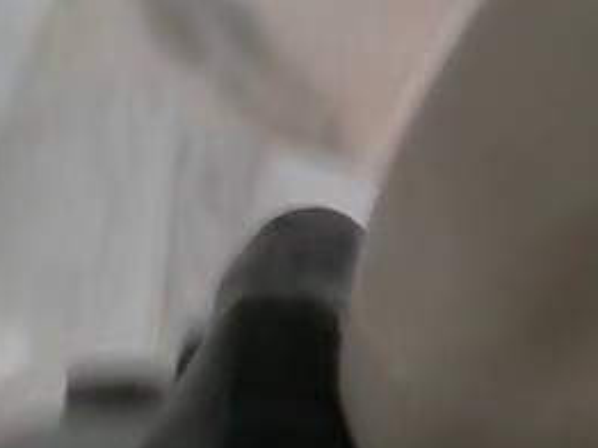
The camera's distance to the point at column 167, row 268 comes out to 0.653 m.
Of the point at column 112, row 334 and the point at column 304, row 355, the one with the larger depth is the point at column 112, row 334.
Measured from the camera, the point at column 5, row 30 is 0.665 m away.
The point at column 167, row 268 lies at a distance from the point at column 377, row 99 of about 0.190 m.
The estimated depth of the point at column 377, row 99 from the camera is 0.652 m.
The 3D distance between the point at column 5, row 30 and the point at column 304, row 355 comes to 0.653 m.
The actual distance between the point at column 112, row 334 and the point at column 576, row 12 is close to 0.604 m.
